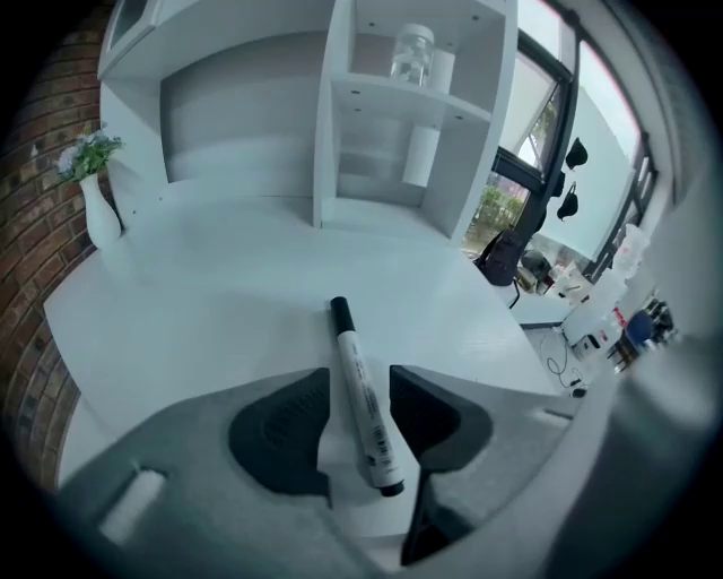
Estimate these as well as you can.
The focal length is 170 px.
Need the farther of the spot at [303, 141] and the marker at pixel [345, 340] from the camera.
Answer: The spot at [303, 141].
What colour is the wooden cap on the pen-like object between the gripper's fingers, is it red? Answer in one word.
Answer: Black
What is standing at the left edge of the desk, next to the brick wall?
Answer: A white vase with flowers
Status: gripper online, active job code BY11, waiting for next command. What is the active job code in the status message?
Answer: The active job code is BY11.
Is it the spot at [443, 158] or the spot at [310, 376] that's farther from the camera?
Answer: The spot at [443, 158].
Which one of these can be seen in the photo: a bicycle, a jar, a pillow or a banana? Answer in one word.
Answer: Jar
